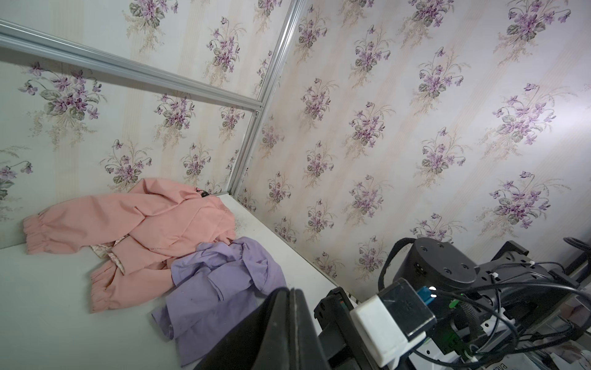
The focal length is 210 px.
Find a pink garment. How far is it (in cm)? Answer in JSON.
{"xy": [169, 220], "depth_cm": 57.3}
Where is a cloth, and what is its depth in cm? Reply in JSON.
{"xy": [220, 276], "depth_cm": 49.3}
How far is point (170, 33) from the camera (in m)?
0.516
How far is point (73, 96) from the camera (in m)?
0.433
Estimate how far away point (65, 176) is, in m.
0.477
